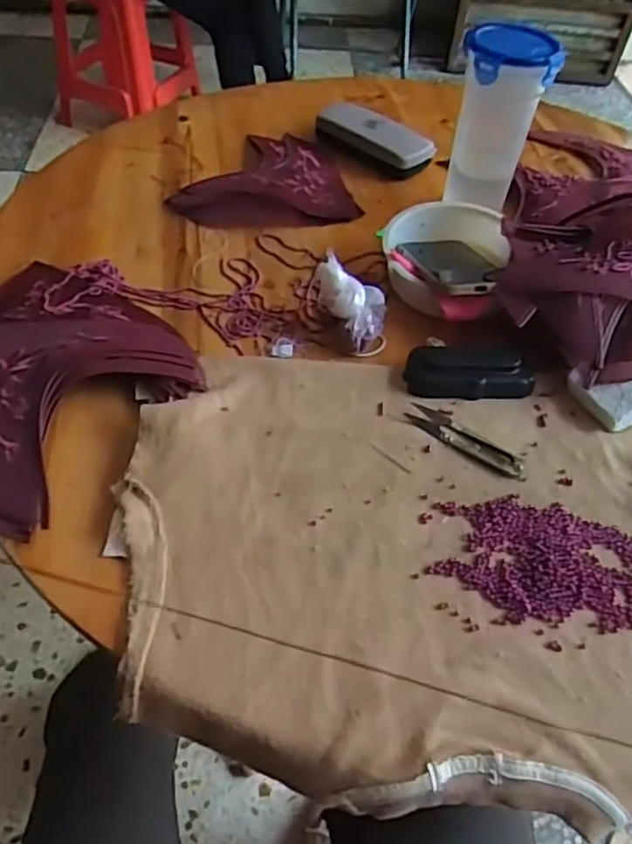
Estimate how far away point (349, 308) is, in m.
0.575
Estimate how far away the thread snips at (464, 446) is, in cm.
53.6
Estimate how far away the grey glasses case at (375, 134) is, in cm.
84.1
